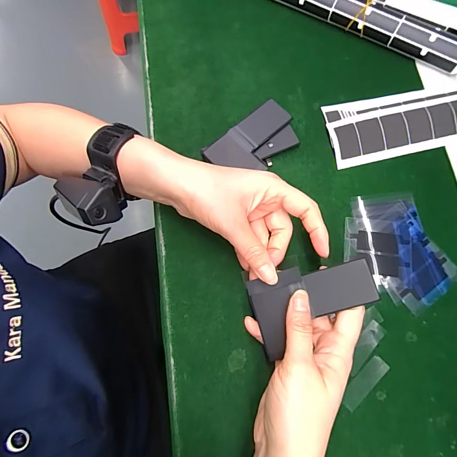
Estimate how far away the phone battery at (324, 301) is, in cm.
25.0
